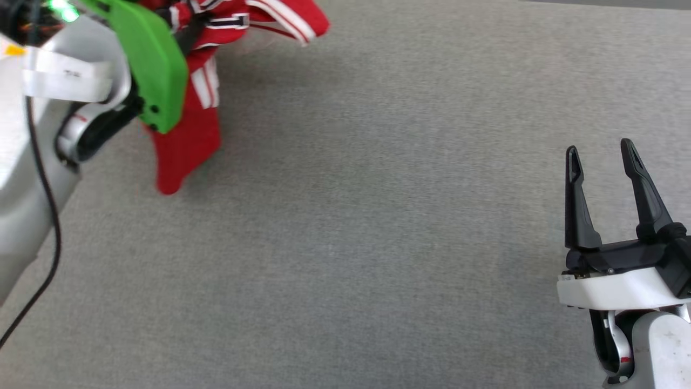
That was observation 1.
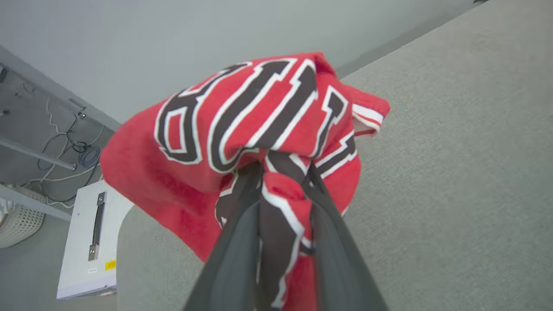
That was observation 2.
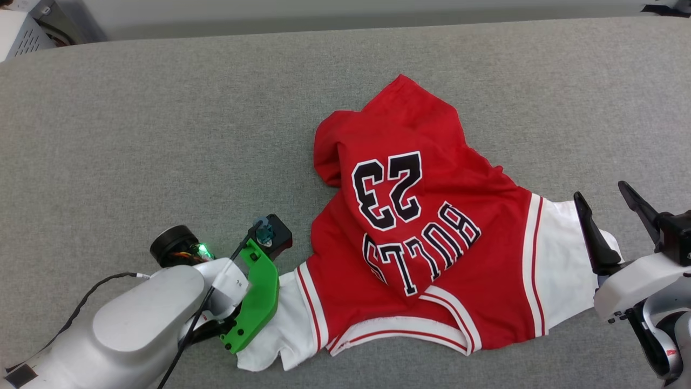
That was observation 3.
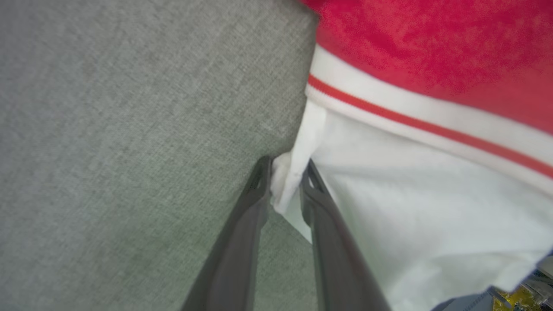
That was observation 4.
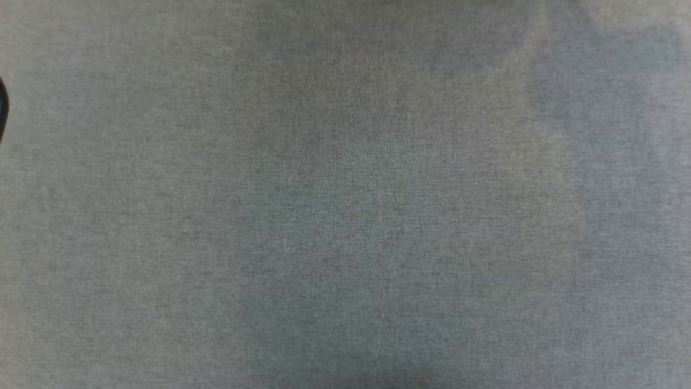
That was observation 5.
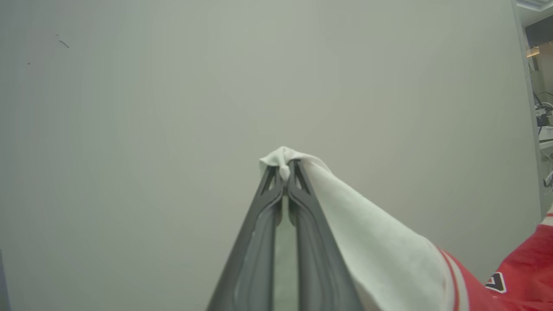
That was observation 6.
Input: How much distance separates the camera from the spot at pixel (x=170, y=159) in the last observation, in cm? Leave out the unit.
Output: 34.6
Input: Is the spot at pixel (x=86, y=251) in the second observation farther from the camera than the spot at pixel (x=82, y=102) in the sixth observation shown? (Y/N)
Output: Y
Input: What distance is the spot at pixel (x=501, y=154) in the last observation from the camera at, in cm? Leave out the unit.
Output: 46.6
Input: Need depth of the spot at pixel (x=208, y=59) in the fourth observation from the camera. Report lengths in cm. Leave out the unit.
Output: 7.8
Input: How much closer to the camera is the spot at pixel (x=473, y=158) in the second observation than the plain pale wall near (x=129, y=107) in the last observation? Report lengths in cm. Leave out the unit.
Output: 8.6
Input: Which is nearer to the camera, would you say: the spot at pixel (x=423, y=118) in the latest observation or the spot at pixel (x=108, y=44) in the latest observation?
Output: spot at pixel (x=108, y=44) in the latest observation
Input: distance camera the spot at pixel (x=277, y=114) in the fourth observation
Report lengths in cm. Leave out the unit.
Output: 8.4
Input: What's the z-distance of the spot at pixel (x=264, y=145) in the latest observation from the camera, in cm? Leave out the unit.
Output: 37.6
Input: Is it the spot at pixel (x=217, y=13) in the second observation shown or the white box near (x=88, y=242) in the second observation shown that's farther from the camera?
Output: white box near (x=88, y=242) in the second observation shown
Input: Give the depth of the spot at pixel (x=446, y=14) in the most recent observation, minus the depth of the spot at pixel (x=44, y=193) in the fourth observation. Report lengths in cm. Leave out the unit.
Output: 41.5
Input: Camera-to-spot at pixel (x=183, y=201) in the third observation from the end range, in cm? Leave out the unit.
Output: 8.8
